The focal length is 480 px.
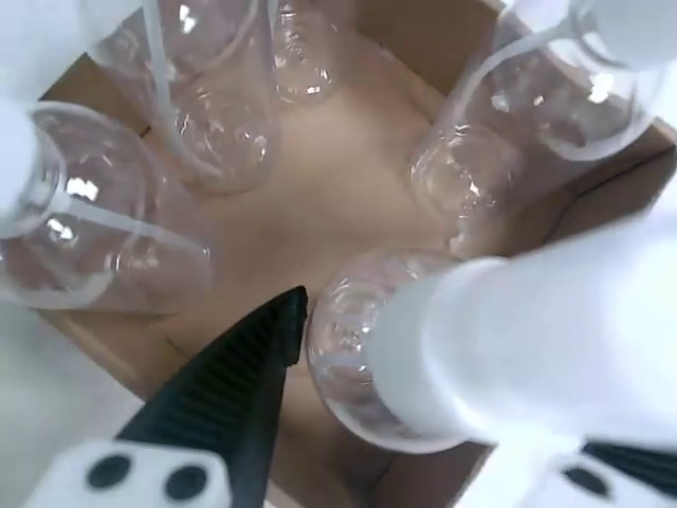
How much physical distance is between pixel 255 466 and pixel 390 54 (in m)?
0.164

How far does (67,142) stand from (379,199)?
121mm

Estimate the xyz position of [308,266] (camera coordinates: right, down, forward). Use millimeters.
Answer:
(-16, 5, 183)

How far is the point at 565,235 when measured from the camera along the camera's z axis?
0.180m

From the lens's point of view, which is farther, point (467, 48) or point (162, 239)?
point (467, 48)

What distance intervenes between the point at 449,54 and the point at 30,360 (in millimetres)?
185

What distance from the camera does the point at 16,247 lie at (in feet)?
0.276

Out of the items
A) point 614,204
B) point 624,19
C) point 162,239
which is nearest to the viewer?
point 624,19

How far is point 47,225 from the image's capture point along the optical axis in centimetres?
8.5

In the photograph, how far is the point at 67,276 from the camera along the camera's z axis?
0.094 m

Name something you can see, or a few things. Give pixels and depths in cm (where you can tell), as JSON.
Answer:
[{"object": "box floor", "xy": [339, 202], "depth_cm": 18.9}, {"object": "bottle", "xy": [349, 350]}]

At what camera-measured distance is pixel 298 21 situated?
0.593 feet

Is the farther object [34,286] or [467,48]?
[467,48]

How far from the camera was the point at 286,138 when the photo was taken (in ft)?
0.630

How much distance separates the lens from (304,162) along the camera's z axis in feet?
0.627

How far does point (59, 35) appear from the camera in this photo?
0.641 ft

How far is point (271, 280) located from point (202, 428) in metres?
0.097

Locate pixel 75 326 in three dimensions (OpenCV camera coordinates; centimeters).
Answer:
(-7.3, 1.9, 12.8)
